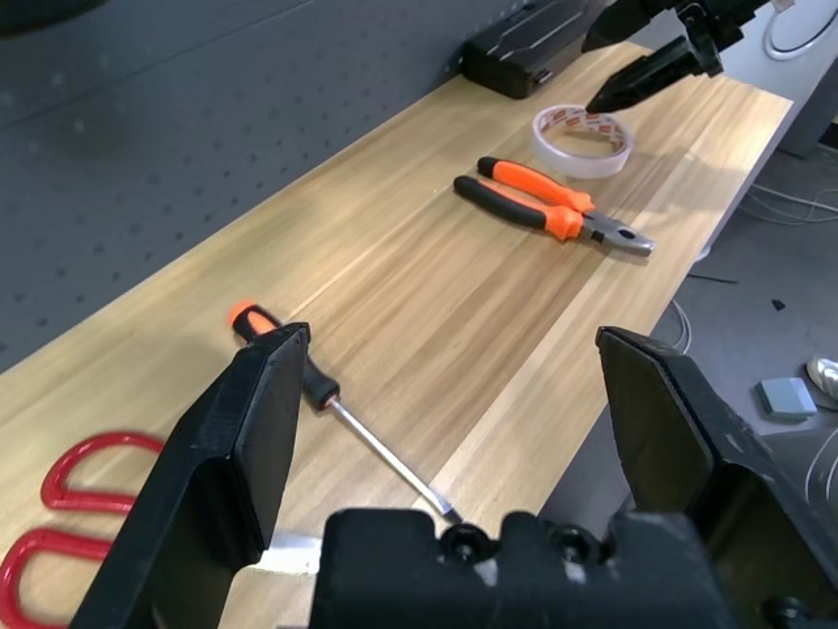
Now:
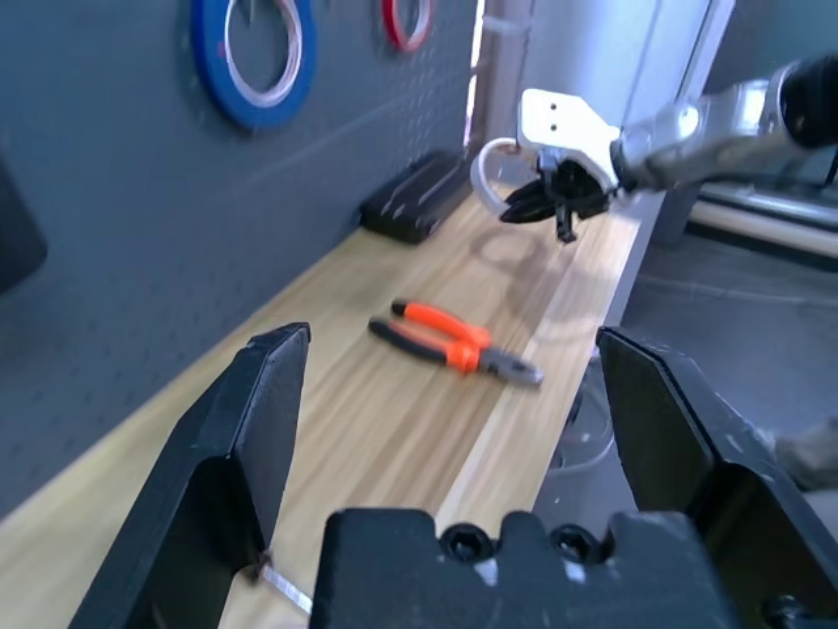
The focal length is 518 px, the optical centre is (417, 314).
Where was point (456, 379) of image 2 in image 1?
[553, 241]
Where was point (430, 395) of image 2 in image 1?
[521, 255]
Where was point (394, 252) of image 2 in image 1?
[496, 104]
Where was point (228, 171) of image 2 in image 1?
out of view
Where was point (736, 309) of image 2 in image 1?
out of view
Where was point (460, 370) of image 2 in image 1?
[558, 236]
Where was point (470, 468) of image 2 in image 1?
[555, 337]
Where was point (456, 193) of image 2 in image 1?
[574, 43]
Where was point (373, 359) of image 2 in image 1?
[459, 215]
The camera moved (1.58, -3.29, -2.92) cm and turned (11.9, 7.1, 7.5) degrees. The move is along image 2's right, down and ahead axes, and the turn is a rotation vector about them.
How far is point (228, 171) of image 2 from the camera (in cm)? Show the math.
Same point in image 1: out of view, so can't triangulate
Depth ~ 39.5 cm
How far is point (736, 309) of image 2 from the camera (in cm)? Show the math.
Same point in image 1: out of view, so can't triangulate
Depth ~ 150.6 cm
